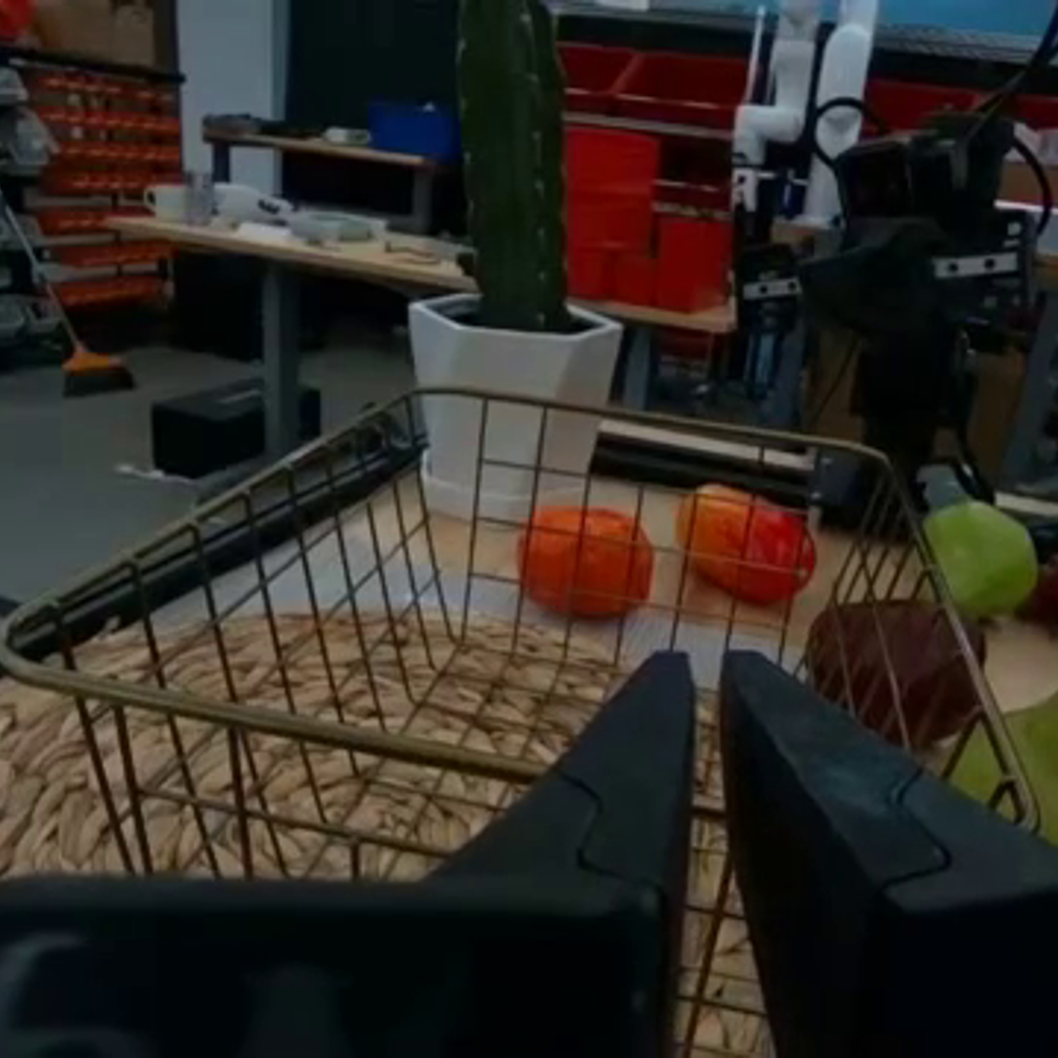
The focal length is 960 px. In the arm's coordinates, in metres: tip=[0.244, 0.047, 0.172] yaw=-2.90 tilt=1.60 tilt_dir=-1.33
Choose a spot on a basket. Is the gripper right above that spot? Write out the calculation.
Basket: at (354, 692)
Where the gripper would land: below the image
Offset right in the image ≈ -0.115 m
Offset up in the image ≈ 0.282 m
Image right, in the arm's axes = (cos(yaw), sin(yaw)) = (cos(-2.90), sin(-2.90)) = (-0.971, -0.239)
Image up, in the arm's axes = (-sin(yaw), cos(yaw)) = (0.239, -0.971)
Move = offset right * image right + offset up * image up = -0.115 * (-0.971, -0.239) + 0.282 * (0.239, -0.971) = (0.179, -0.246) m
Goal = tip + move = (0.244, 0.047) + (0.179, -0.246) = (0.423, -0.199) m
Length of the move = sqrt(0.179^2 + (-0.246)^2) = 0.304 m
Lined up (within 0.02 m)? 0.304 >= 0.02, so no
